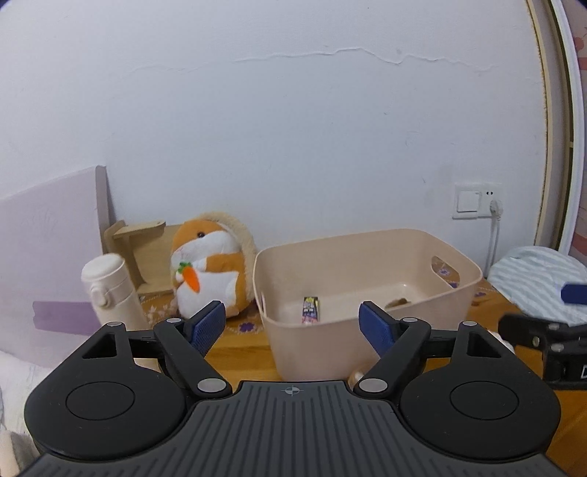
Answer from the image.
(1) I need to know which of the spot at pixel x=461, y=330 and the spot at pixel x=261, y=167 is farther from the camera. Return JSON.
Solution: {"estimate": "spot at pixel x=261, y=167"}
(2) Give me the depth of the spot at pixel x=69, y=222. Report lengths in m. Return JSON.
Solution: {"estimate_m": 0.462}
(3) Which object has the greater depth, the spot at pixel x=128, y=152 or the spot at pixel x=295, y=26? Return JSON.
Solution: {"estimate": "spot at pixel x=128, y=152"}
(4) Give me the depth of the spot at pixel x=287, y=262. Report lengths in m. Return JSON.
Solution: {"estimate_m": 0.448}
(5) How far does the spot at pixel x=331, y=303 lie from the point of view of this shot in m? Return JSON.
Solution: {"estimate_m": 0.477}
